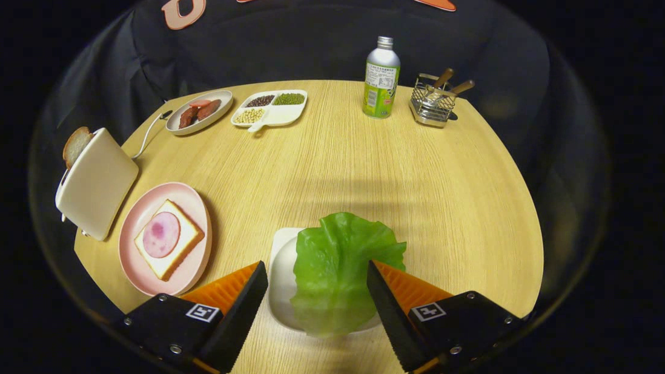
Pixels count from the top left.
Along the camera's viewing axis, the lettuce leaf near (341, 272) is 143 mm out.
The direct distance between the small white tray near (283, 275) and the round wooden counter near (349, 160) works out to 204 mm.
The range from the camera to point (422, 54) is 419 mm.
From the viewpoint of this photo, the small white tray near (283, 275) is 191 mm away.
